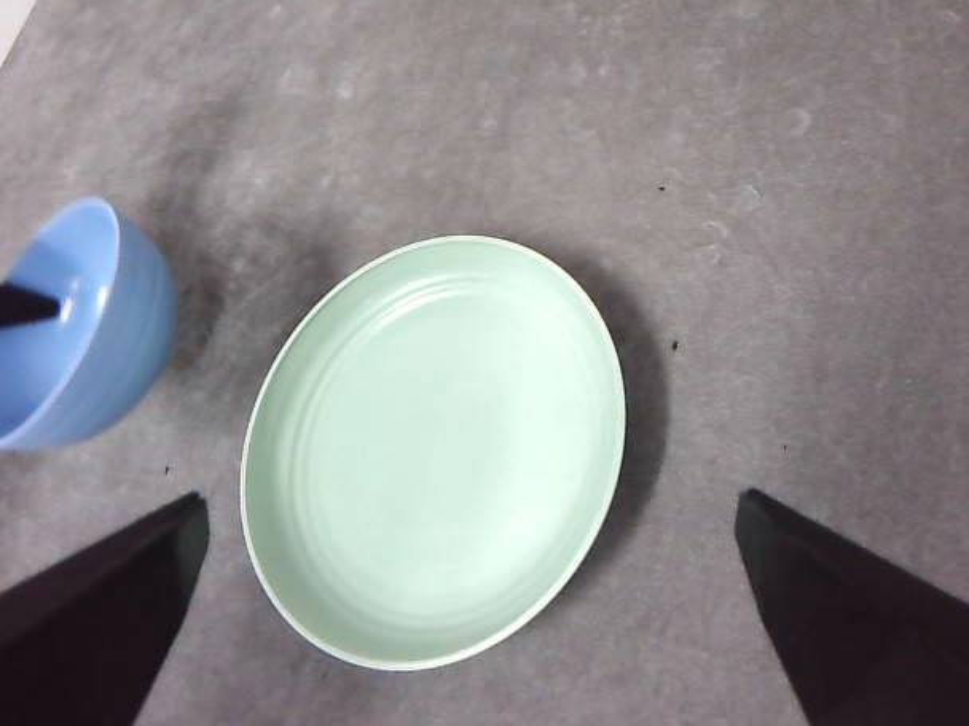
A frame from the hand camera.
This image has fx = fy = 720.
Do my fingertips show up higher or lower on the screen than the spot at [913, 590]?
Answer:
Higher
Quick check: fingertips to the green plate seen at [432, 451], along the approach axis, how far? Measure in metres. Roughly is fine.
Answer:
Approximately 0.20 m
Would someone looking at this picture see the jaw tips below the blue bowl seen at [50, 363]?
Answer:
Yes
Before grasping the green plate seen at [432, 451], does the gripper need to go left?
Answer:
Yes
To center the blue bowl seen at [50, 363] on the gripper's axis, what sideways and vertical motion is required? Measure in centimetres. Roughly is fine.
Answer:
Left by 25 cm, down by 9 cm
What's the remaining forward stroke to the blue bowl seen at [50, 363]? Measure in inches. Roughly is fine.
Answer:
Approximately 11 in
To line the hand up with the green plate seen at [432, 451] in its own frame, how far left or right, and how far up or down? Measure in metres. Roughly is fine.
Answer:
Left by 0.02 m, down by 0.10 m
